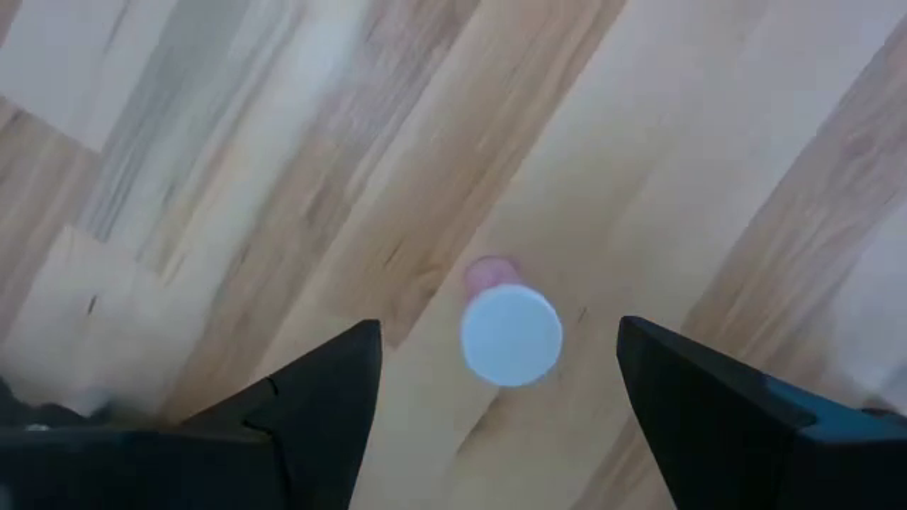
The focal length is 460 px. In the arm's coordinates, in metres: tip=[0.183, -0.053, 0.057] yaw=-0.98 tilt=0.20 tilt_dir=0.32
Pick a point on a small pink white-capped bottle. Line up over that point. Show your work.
Small pink white-capped bottle: pixel (509, 330)
Going straight down, the gripper lands at: (495, 327)
Offset right in the image ≈ 0.004 m
Offset up in the image ≈ -0.001 m
Image right, in the arm's axes = (cos(yaw), sin(yaw)) = (cos(-0.98), sin(-0.98)) = (0.557, -0.830)
Image up, in the arm's axes = (-sin(yaw), cos(yaw)) = (0.830, 0.557)
Move = offset right × image right + offset up × image up = 0.004 × (0.557, -0.830) + (-0.001) × (0.830, 0.557) = (0.001, -0.004) m
Target = tip + move = (0.183, -0.053) + (0.001, -0.004) = (0.184, -0.057) m
Distance to move = √(0.001² + (-0.004)²) = 0.004 m
Lined up before the move (within 0.02 m)? 0.004 < 0.02, so yes
